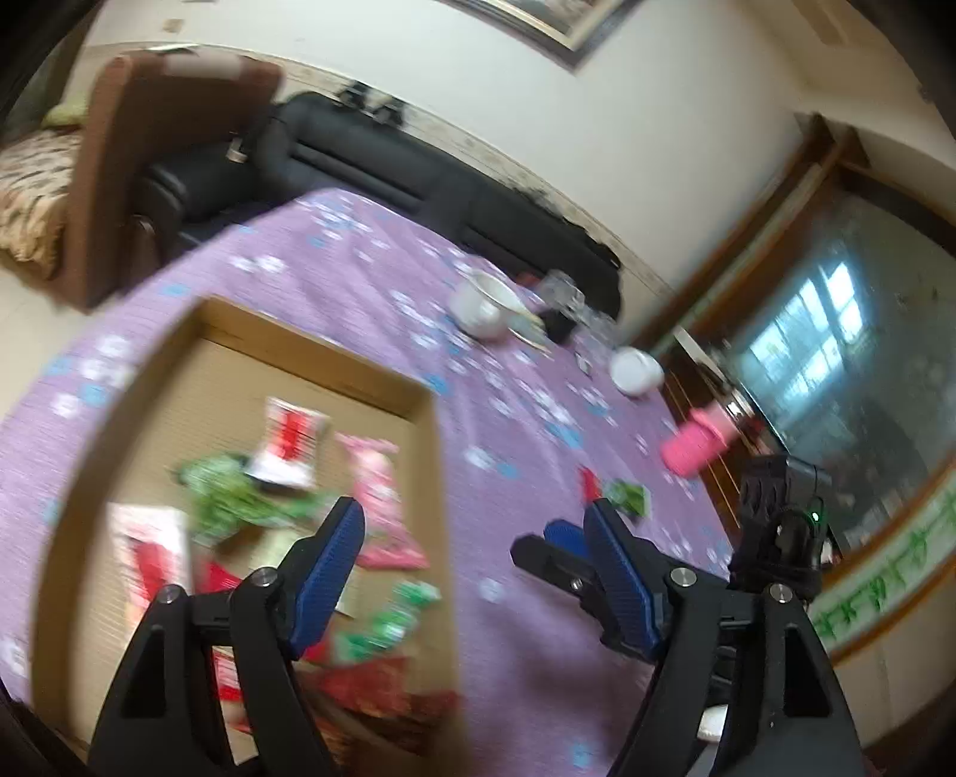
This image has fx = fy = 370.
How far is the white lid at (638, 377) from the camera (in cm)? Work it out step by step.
Actual size ≈ 10.1 cm
Endpoints: (624, 346), (646, 395)
Size in pixels = √((646 − 624)² + (395 − 346)²) = 54 px
Distance from the camera = focal length × actual size / size in pixels = 370 × 10.1 / 54 = 69.2 cm
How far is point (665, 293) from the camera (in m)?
1.848
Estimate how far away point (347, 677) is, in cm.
12.8
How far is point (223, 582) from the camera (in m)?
0.126
